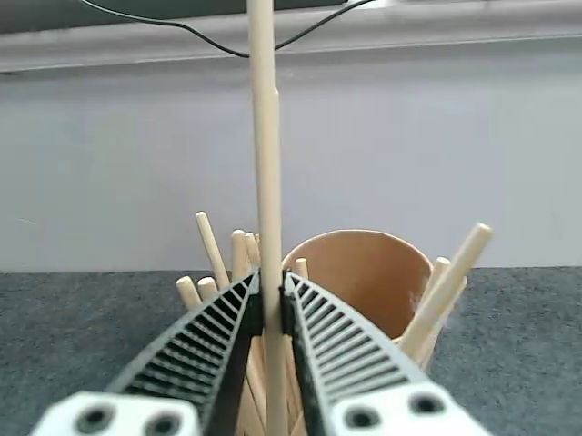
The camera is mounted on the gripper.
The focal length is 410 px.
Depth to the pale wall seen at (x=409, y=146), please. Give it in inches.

17.1 inches.

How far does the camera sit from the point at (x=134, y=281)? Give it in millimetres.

It's 486 millimetres away.

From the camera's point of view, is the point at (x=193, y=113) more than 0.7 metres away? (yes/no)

no

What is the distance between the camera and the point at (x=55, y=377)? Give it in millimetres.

384 millimetres or so.

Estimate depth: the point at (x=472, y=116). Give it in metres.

0.411 metres from the camera.

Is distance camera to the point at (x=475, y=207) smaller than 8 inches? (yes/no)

no

